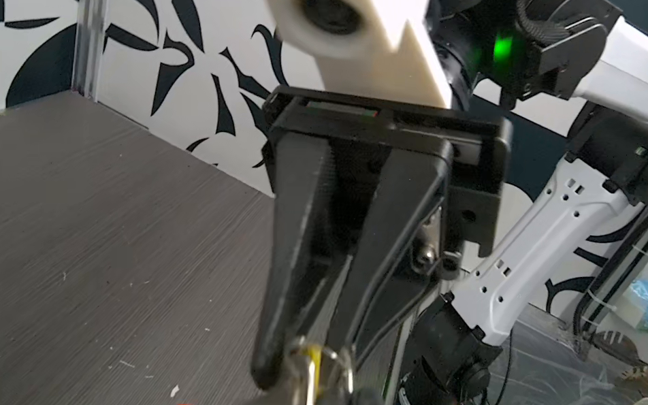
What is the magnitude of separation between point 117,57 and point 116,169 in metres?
0.274

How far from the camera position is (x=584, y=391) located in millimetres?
689

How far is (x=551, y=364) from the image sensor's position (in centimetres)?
71.3

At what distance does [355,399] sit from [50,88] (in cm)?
96.0

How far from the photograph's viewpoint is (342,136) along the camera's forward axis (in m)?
0.178

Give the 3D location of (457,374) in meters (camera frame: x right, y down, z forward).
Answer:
(0.142, 0.167, 0.491)

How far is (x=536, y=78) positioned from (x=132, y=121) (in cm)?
86.5

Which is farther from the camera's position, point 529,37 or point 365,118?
point 529,37

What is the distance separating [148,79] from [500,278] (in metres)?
0.737

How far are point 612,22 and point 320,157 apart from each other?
0.779ft

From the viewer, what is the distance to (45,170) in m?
0.687

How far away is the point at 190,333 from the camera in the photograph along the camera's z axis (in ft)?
1.829

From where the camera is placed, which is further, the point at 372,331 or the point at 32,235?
the point at 32,235

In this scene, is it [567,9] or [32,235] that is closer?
[567,9]

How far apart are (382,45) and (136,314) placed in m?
0.509

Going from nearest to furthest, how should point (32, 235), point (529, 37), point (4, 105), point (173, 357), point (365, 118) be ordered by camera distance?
point (365, 118), point (529, 37), point (173, 357), point (32, 235), point (4, 105)

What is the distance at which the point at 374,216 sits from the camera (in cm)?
15.8

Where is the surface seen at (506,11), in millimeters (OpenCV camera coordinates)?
(100, -98, 237)

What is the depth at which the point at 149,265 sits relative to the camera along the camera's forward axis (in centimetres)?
61.3

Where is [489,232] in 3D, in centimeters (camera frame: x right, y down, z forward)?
(7.3, 1.1, 19.7)

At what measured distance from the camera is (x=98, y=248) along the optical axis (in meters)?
0.610

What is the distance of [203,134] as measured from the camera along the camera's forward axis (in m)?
0.904

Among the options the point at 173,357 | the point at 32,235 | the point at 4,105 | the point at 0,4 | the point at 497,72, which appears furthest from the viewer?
the point at 4,105
